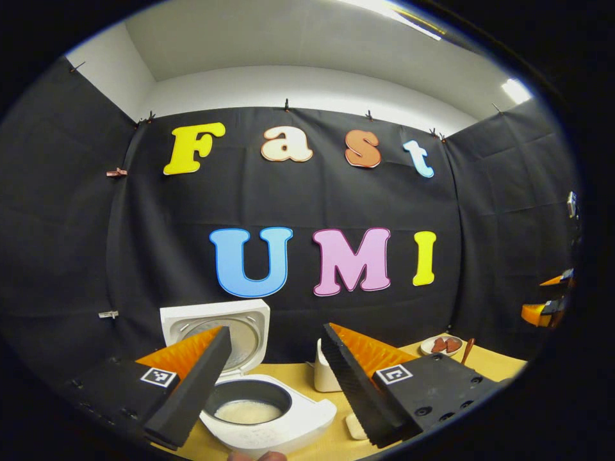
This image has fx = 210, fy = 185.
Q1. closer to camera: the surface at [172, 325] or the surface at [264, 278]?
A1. The surface at [172, 325]

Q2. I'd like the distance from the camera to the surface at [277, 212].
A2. 81.7 centimetres

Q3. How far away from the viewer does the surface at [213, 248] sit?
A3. 74.3 centimetres

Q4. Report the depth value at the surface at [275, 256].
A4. 78.6 centimetres

